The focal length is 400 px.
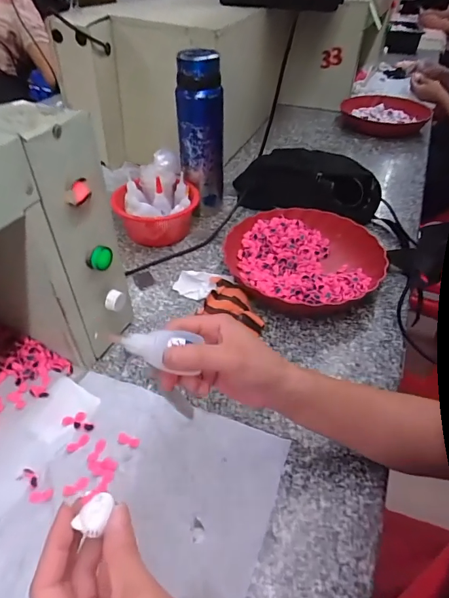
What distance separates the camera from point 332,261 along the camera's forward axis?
2.205ft

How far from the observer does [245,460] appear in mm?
421

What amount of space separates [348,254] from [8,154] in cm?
51.5

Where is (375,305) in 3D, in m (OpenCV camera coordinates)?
(0.227, 0.009, 0.599)

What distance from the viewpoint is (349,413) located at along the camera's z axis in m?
0.36

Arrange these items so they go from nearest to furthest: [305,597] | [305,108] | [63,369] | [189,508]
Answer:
[305,597], [189,508], [63,369], [305,108]

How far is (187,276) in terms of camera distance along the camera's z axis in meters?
0.63

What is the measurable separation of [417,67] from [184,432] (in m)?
1.44

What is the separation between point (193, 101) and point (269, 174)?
0.19 m

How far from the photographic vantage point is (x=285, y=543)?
36.4cm

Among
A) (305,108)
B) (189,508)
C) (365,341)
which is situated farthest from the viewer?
(305,108)

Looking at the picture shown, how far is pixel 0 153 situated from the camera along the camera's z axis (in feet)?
1.05

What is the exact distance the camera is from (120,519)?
249mm

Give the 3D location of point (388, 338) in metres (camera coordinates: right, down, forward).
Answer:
(0.227, 0.055, 0.551)

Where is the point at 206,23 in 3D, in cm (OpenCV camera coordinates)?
(-4.3, -66.1, 95.7)

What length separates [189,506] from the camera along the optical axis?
384 millimetres

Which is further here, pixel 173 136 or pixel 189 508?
pixel 173 136

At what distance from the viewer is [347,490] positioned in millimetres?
400

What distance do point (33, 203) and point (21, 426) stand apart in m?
0.24

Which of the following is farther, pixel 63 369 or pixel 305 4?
pixel 305 4

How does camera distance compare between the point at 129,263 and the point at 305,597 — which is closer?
the point at 305,597

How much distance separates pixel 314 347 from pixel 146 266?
30.6 centimetres

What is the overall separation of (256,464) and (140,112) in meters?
0.93
